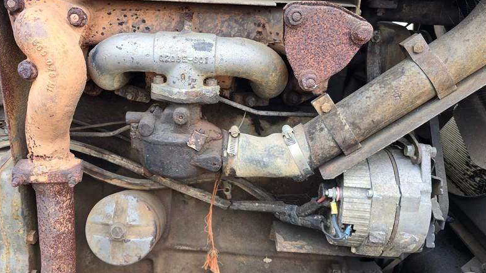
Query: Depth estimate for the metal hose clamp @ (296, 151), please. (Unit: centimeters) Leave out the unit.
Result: 71.9
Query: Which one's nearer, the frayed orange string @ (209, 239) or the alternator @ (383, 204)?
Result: alternator
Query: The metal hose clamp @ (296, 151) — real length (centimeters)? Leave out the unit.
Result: 6.8
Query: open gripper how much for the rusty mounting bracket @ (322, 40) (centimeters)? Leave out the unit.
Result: 9.8
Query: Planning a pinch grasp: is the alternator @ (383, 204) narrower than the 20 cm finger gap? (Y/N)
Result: Y
